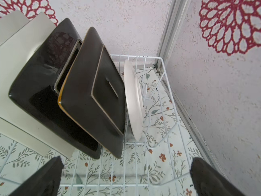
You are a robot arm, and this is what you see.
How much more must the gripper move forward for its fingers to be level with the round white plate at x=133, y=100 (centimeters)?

Estimated 15.3cm.

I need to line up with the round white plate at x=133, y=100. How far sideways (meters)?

Maybe 0.014m to the right.

